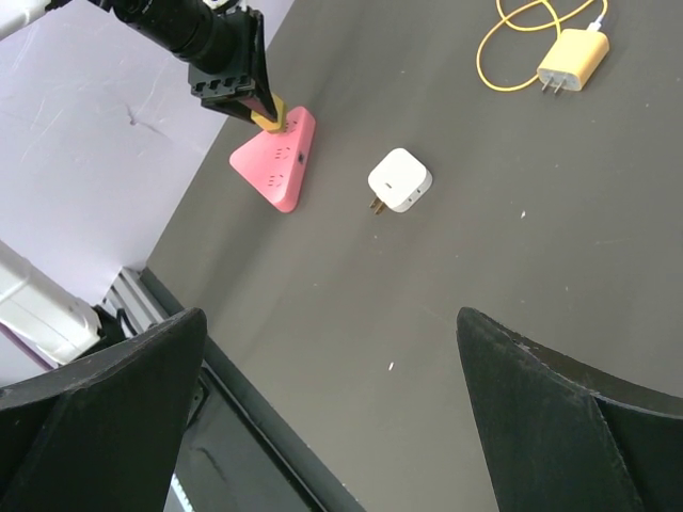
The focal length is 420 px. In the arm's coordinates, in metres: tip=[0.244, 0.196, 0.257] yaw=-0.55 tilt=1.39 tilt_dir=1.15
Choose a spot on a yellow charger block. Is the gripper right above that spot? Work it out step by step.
Yellow charger block: pixel (577, 52)
Spot straight below the gripper: (512, 401)
Offset right in the image: about 0.118 m
Offset up in the image: about 0.281 m
Image right, in the arm's axes = (cos(yaw), sin(yaw)) = (cos(-0.55), sin(-0.55)) = (0.853, -0.523)
Image up, in the arm's axes = (-sin(yaw), cos(yaw)) = (0.523, 0.853)
Move = offset right * image right + offset up * image up = 0.118 * (0.853, -0.523) + 0.281 * (0.523, 0.853) = (0.248, 0.178) m
Goal = tip + move = (0.244, 0.196) + (0.248, 0.178) = (0.492, 0.374) m
Distance to move = sqrt(0.248^2 + 0.178^2) = 0.305 m
Lined up (within 0.02 m)? 0.305 >= 0.02, so no
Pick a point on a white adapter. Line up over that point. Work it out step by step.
White adapter: pixel (399, 180)
Spot straight below the gripper: (512, 401)
Offset right in the image: about -0.072 m
Offset up in the image: about 0.232 m
Image right, in the arm's axes = (cos(yaw), sin(yaw)) = (cos(-0.55), sin(-0.55)) = (0.853, -0.523)
Image up, in the arm's axes = (-sin(yaw), cos(yaw)) = (0.523, 0.853)
Move = offset right * image right + offset up * image up = -0.072 * (0.853, -0.523) + 0.232 * (0.523, 0.853) = (0.060, 0.236) m
Goal = tip + move = (0.244, 0.196) + (0.060, 0.236) = (0.304, 0.432) m
Distance to move = sqrt(0.060^2 + 0.236^2) = 0.244 m
Lined up before moving (within 0.02 m)? 0.244 >= 0.02, so no
